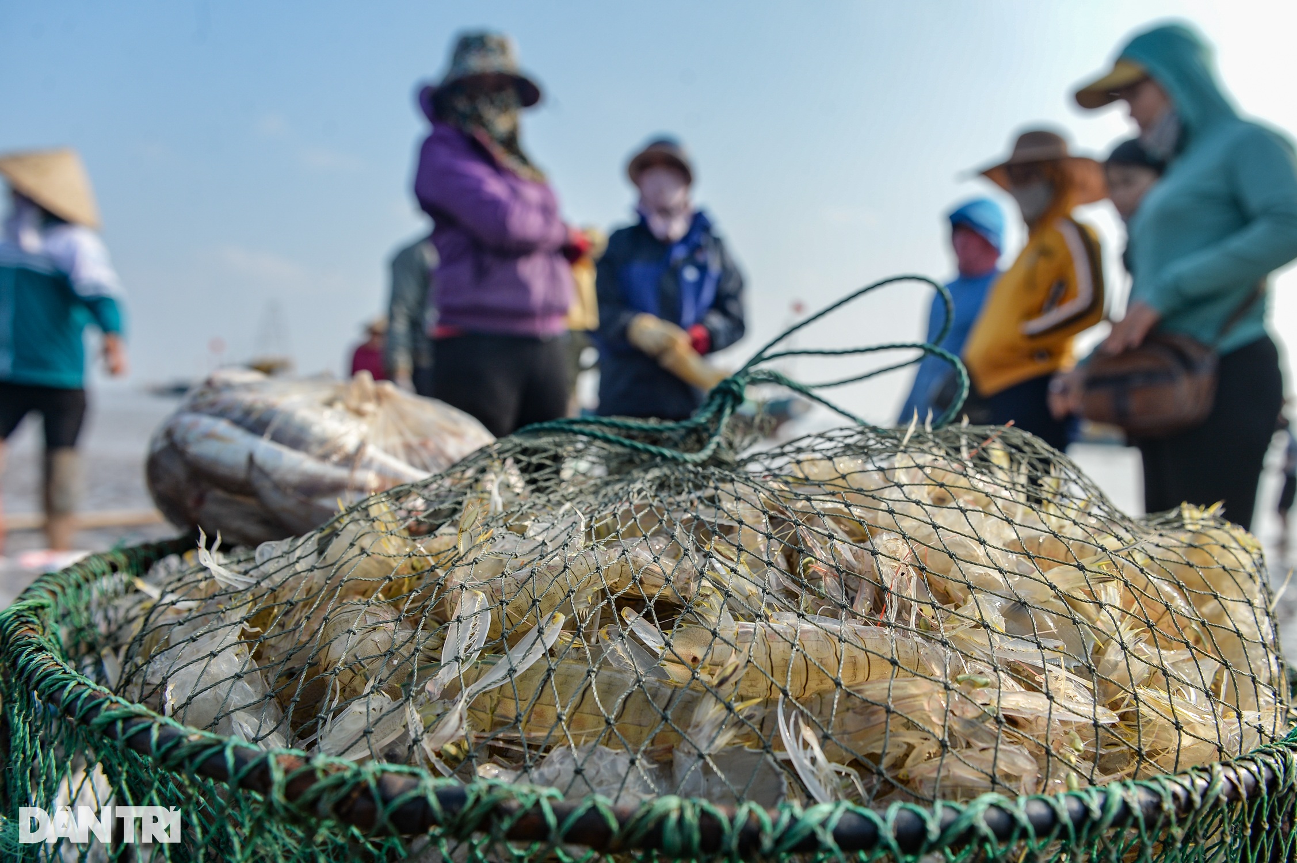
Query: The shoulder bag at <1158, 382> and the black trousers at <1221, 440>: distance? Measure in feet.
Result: Somewhere around 0.6 ft.
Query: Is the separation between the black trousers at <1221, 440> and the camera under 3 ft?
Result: no
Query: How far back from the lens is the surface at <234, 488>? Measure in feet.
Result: Close to 4.3 ft.
